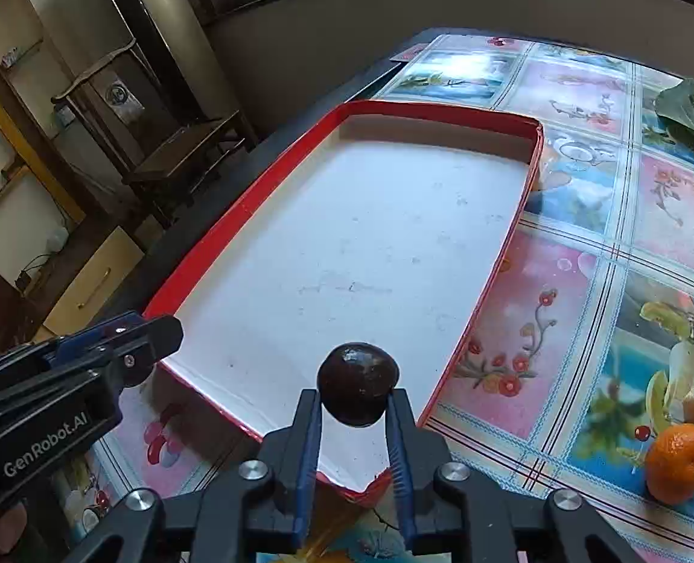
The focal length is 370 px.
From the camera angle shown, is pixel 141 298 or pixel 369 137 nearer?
pixel 141 298

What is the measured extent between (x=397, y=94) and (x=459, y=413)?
1.204 feet

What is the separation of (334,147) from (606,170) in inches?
9.75

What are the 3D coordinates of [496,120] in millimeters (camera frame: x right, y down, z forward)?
(124, -137, 273)

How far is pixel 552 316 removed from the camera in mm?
184

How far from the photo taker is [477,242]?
0.746 feet

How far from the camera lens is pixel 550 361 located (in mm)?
169

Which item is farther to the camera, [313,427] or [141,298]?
[141,298]

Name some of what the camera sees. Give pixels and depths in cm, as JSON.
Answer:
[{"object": "tablecloth", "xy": [585, 296], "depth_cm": 18.3}]

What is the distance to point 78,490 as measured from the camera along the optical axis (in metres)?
0.19

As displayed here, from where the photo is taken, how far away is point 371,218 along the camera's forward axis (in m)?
0.27

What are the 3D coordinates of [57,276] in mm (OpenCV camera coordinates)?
(-1356, -53, 1350)

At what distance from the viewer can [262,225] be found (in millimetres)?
299

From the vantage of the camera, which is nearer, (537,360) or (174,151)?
(537,360)

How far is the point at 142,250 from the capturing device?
1.55 metres

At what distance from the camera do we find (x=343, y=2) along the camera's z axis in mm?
1137

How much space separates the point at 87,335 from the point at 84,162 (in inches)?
73.23

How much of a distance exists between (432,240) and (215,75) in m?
1.83
